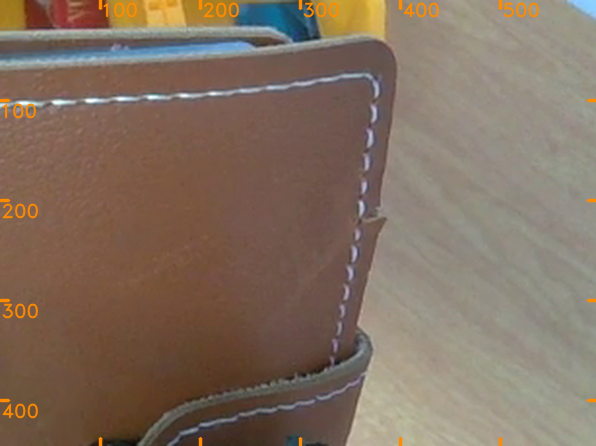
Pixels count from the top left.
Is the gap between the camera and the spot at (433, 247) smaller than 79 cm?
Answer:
yes
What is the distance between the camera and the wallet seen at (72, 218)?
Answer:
7.4 cm
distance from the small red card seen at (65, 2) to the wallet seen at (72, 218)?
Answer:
45.8 cm
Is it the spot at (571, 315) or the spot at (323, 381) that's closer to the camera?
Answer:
the spot at (323, 381)
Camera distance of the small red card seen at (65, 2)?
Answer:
48.8 cm
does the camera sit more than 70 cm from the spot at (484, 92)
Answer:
no
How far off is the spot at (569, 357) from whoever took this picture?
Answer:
43.0 cm
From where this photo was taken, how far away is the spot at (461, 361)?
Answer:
42.1 cm
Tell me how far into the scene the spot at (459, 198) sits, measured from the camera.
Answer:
46.6 cm
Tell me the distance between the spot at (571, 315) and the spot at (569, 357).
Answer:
2.5 cm
